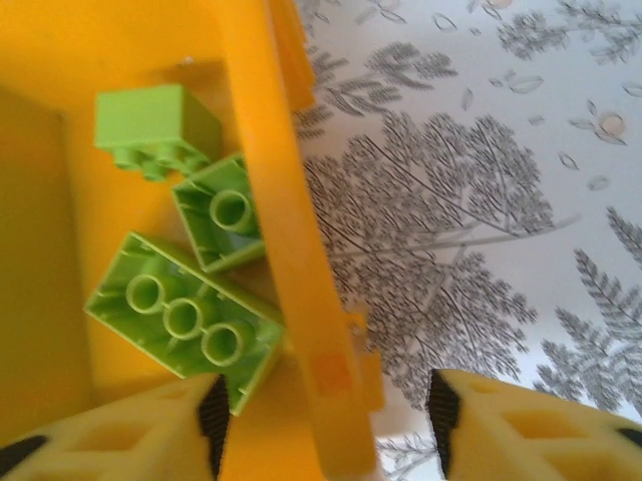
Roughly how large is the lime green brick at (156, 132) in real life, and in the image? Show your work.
Physical size ≈ 4.4 cm
Opposite edges: (96, 140), (219, 125)
Size in pixels = √((219 − 96)² + (140 − 125)²) = 124 px
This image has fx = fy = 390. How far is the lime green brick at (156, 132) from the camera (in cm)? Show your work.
Distance from the camera = focal length × physical size / size in pixels = 390 × 4.4 / 124 = 13.8 cm
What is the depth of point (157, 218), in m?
0.16
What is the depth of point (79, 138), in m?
0.17
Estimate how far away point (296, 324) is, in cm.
7.0
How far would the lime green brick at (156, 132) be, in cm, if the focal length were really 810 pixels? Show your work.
Distance from the camera = focal length × physical size / size in pixels = 810 × 4.4 / 124 = 28.7 cm
